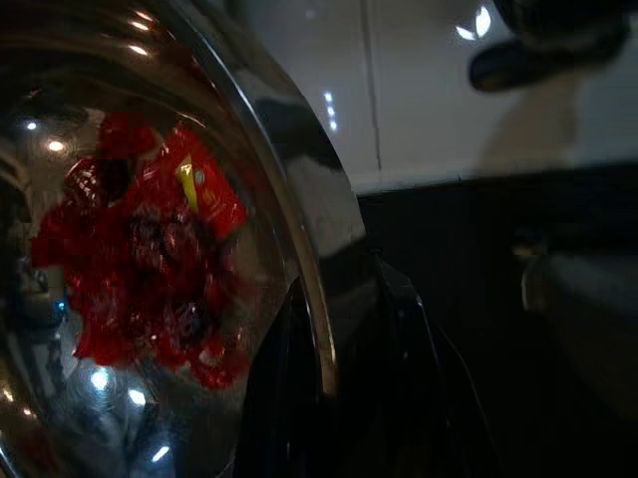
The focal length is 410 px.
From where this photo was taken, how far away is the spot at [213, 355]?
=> 14.4 cm.
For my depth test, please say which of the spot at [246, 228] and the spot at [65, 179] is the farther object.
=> The spot at [65, 179].
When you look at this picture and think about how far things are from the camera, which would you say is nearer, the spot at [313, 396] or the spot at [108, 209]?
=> The spot at [313, 396].
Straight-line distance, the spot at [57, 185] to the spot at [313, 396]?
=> 14.2 cm.
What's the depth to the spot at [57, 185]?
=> 15.6 cm.
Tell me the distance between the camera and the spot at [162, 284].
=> 14.3 cm.
